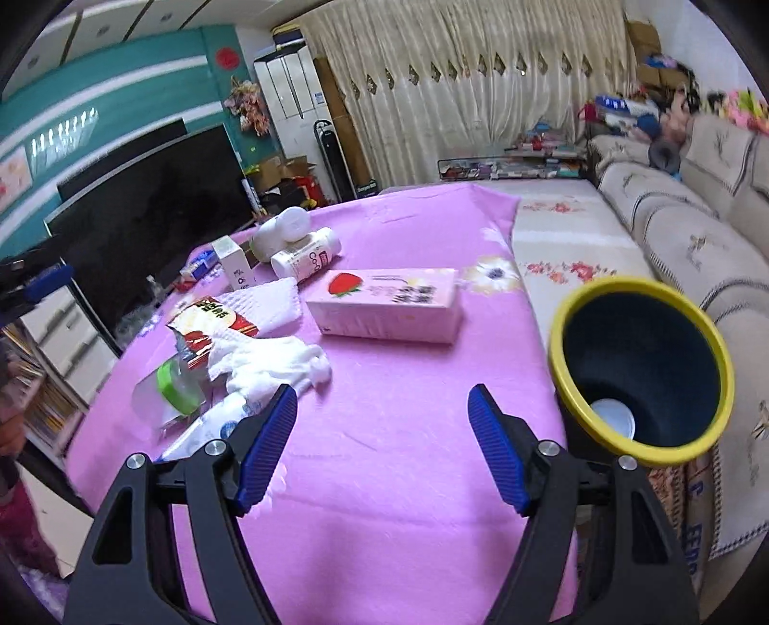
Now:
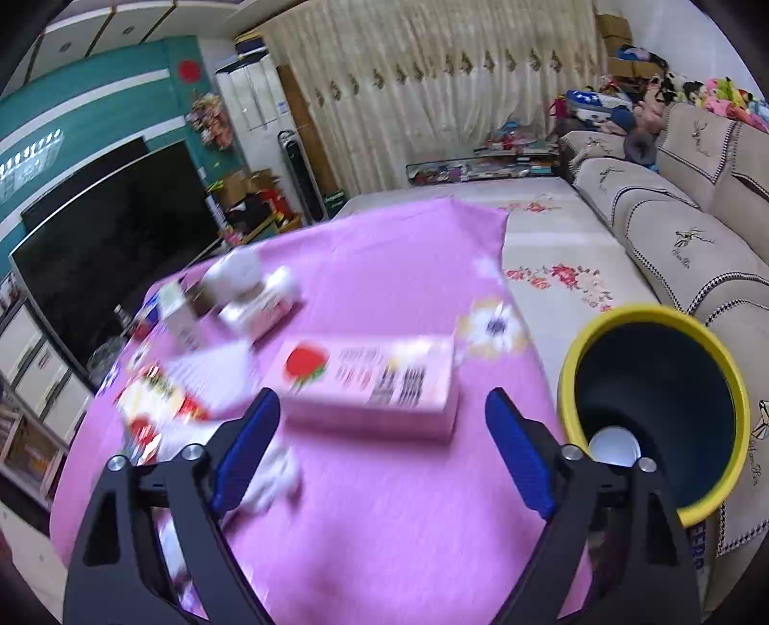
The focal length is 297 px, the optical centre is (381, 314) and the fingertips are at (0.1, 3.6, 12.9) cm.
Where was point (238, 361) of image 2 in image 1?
[285, 292]
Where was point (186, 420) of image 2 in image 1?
[236, 333]
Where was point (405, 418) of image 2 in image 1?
[417, 317]
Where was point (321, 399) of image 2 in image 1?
[354, 303]
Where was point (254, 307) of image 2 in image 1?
[301, 254]
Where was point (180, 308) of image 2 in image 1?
[237, 251]
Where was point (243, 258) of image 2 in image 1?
[296, 215]
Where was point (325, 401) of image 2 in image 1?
[357, 304]
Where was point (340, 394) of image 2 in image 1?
[369, 301]
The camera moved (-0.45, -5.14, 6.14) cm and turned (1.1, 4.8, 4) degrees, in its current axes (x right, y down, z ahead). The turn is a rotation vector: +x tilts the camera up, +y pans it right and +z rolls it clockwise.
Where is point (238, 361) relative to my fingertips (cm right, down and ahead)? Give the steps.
In image 1: (285, 292)
Lens distortion: too large to triangulate
Estimated depth: about 23.4 cm
Right of the camera: about -12.5 cm
Down from the camera: about 4.0 cm
From the fingertips = (right, down, depth) - fingertips = (-12.5, 4.0, 23.4) - (0.1, 3.6, 12.9) = (-12.6, 0.4, 10.5) cm
Would the fingertips close on that exact spot? no
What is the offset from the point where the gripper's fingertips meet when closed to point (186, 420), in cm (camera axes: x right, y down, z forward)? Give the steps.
In image 1: (236, 333)
Lens distortion: too large to triangulate
Estimated depth: about 18.7 cm
Right of the camera: about -15.6 cm
Down from the camera: about 8.4 cm
From the fingertips = (right, down, depth) - fingertips = (-15.6, 8.4, 18.7) - (0.1, 3.6, 12.9) = (-15.7, 4.8, 5.8) cm
Would the fingertips close on that exact spot? no
